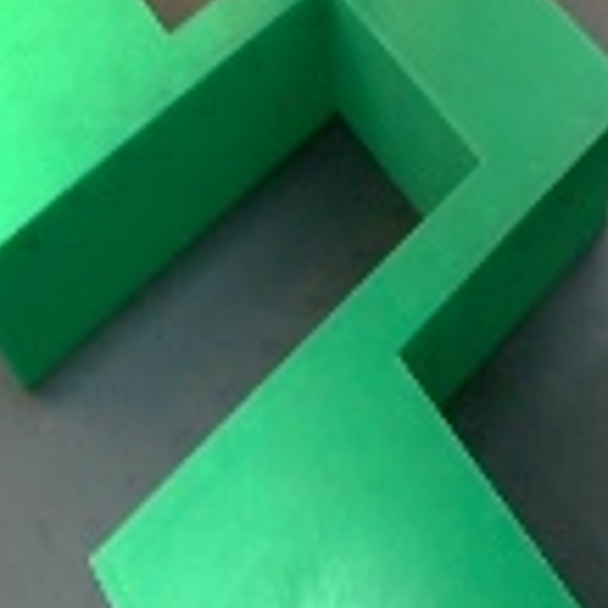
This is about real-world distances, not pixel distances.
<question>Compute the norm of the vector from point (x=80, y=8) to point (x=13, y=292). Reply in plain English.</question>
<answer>About 1.6 inches.</answer>
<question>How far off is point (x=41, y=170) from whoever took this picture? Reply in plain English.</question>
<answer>Estimated at 5.7 inches.</answer>
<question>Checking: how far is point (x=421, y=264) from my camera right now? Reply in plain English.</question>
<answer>Estimated at 5.2 inches.</answer>
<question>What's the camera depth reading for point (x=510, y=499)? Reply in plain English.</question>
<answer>5.8 inches, roughly.</answer>
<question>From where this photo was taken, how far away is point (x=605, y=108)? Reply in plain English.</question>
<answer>5.4 inches, roughly.</answer>
